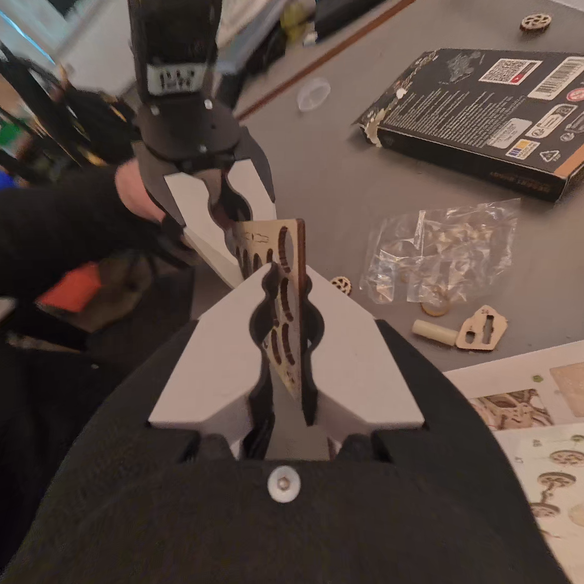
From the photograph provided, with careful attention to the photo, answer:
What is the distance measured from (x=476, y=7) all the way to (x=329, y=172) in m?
0.228

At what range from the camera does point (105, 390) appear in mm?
289

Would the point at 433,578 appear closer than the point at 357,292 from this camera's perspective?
Yes

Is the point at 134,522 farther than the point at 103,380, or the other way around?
the point at 103,380

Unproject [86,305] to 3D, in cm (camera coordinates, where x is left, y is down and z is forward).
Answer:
(154.5, 10.2, 205.1)

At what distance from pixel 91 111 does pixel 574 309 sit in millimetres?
1534

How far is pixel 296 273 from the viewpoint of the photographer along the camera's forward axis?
12.0cm

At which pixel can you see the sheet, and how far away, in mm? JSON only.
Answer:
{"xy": [275, 236], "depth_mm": 136}

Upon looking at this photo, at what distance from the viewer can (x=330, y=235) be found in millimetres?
269

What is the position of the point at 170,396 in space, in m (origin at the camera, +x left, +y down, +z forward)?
(0.030, 0.026, 0.068)

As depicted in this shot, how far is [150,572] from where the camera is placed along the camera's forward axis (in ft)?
0.129

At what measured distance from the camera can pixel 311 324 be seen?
104mm

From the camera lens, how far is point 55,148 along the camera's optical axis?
183.7cm

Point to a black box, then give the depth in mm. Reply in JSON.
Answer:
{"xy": [493, 120], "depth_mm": 204}

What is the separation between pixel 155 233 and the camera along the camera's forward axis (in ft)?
1.139

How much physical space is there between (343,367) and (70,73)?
4862 millimetres

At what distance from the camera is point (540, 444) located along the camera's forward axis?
0.131m

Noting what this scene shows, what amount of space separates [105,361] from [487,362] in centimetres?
40.5

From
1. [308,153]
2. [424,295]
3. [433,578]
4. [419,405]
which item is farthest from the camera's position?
[308,153]
